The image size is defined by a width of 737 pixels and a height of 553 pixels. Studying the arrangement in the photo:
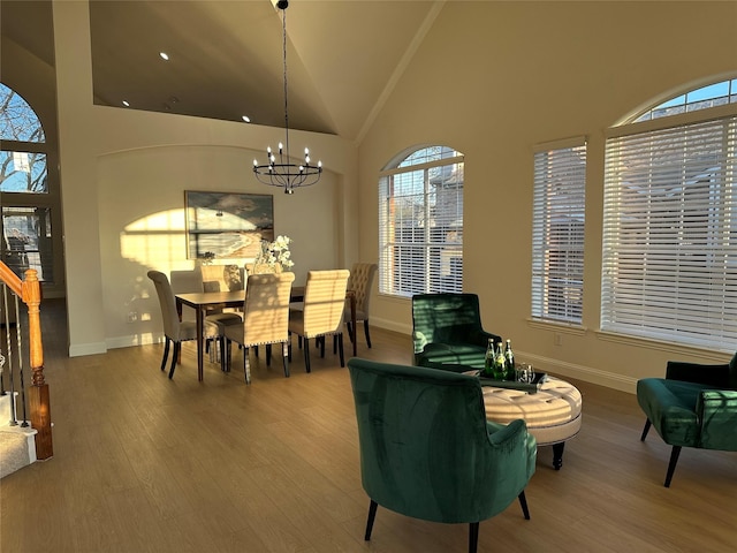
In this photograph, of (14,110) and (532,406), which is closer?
(532,406)

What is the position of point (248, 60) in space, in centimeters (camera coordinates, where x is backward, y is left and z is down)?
(-686, 168, -301)

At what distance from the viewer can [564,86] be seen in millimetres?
4914

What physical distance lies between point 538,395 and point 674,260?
2081 mm

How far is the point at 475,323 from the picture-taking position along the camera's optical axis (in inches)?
182

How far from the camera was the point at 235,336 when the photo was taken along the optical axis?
5.04 metres

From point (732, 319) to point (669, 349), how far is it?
0.54 m

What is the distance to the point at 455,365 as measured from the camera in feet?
13.1

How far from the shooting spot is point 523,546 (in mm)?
2270

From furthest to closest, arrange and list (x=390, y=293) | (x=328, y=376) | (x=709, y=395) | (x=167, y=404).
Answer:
(x=390, y=293), (x=328, y=376), (x=167, y=404), (x=709, y=395)

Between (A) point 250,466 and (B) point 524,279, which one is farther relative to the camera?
(B) point 524,279

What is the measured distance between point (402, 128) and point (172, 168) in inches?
131

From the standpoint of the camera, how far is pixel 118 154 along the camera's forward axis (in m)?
6.43

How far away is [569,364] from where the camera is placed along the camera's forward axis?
5.02 m

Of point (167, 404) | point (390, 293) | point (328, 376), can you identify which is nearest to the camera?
point (167, 404)

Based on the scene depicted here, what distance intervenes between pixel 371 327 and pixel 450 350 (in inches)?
152

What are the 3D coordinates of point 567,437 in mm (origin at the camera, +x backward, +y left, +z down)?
(-2953, -1193, 965)

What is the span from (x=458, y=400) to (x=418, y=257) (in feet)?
17.6

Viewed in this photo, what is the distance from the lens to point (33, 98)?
10.7 m

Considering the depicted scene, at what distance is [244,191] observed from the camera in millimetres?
7422

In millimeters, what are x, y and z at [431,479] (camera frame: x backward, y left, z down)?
(-2053, -262, 849)

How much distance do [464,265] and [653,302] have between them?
2338 mm

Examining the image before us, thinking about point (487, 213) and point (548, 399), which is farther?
point (487, 213)
